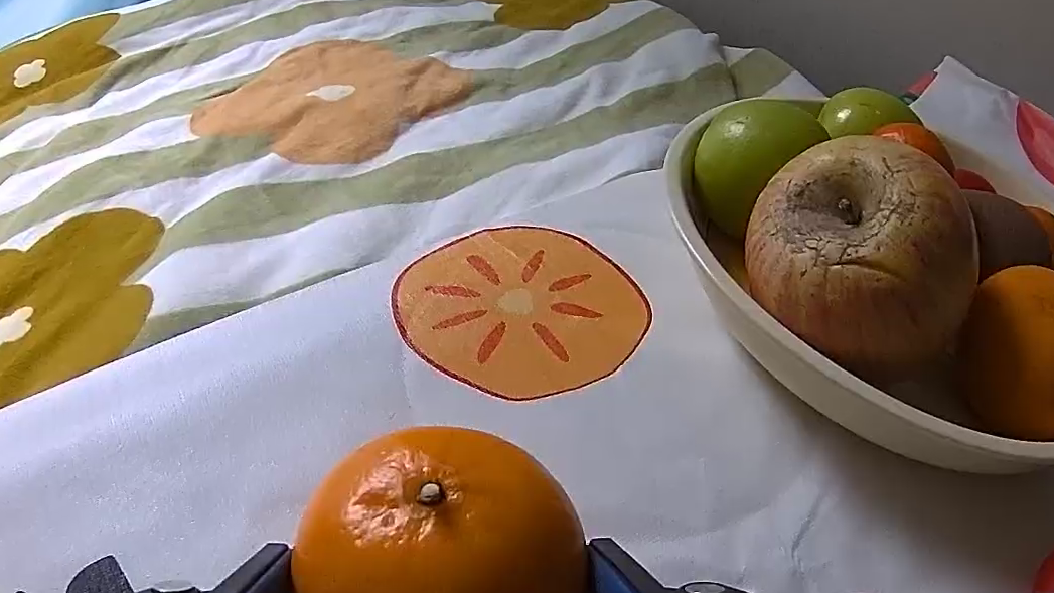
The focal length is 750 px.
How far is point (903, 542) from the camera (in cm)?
17.7
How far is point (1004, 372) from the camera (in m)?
0.174
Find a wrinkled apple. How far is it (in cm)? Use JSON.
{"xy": [857, 263], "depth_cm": 16.6}
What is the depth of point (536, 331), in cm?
23.6
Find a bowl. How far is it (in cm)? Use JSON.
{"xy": [857, 394], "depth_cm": 17.1}
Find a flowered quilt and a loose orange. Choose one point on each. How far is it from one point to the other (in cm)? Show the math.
Flowered quilt: at (102, 212), depth ~ 60.3 cm
Loose orange: at (423, 513), depth ~ 13.0 cm
Difference across the image ~ 34.3 cm
Depth difference = 60.3 - 13.0 = 47.3 cm
Total distance = sqrt(difference across the image**2 + depth difference**2) = sqrt(34.3**2 + 47.3**2) = 58.4 cm
